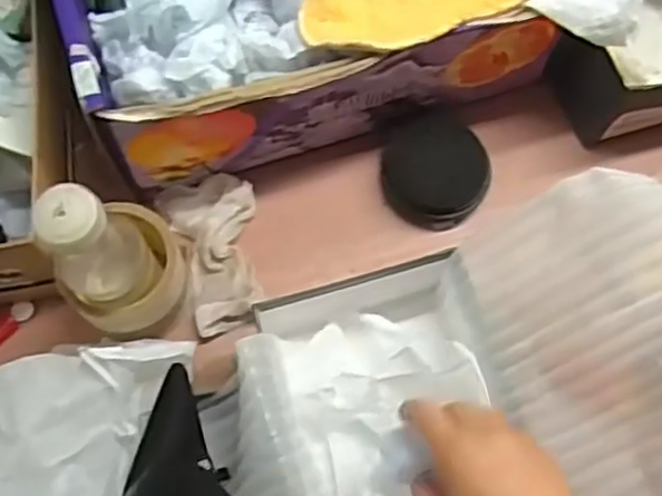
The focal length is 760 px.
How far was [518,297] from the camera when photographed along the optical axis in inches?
20.32

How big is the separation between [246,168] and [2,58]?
0.21 m

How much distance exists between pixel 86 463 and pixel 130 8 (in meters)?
0.32

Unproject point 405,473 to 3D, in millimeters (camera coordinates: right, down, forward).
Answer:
(48, 144, 490)

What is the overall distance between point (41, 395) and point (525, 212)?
13.24 inches

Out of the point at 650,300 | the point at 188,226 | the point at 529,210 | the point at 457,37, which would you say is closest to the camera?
the point at 650,300

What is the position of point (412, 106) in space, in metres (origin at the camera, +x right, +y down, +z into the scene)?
(0.073, -0.125, 0.660)

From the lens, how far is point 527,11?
0.56m

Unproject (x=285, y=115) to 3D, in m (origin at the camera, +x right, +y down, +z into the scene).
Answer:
(-0.035, -0.105, 0.590)

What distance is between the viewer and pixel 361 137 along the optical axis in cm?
66.4

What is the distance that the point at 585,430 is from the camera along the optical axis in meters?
0.49

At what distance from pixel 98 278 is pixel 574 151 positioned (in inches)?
16.98

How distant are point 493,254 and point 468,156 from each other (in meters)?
0.14

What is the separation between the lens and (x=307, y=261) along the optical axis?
0.63 meters

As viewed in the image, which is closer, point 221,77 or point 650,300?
point 650,300

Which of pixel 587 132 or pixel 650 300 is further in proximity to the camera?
pixel 587 132

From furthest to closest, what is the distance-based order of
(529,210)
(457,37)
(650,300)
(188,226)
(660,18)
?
(660,18) → (188,226) → (457,37) → (529,210) → (650,300)

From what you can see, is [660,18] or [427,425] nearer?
[427,425]

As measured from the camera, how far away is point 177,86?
1.781ft

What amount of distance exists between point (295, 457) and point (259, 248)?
0.654ft

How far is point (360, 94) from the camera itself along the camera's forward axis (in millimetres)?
601

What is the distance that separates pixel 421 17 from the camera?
55.4cm

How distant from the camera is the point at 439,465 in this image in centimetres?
44.4
